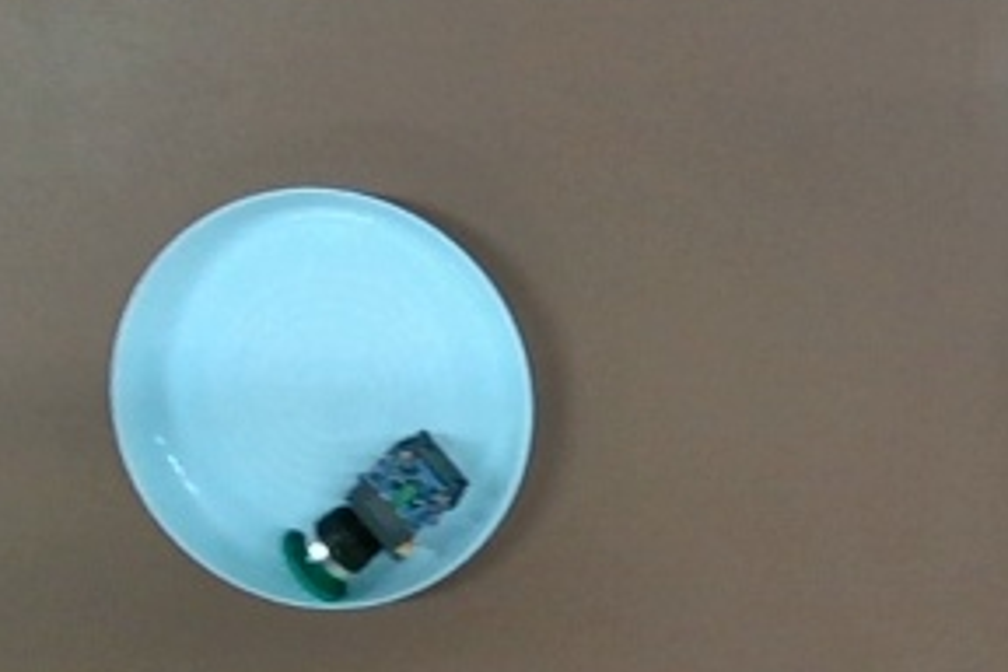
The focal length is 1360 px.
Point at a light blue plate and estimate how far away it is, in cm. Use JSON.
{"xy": [313, 323], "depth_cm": 59.3}
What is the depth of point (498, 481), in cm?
59.0
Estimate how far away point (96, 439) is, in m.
0.612
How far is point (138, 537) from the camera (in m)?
0.619
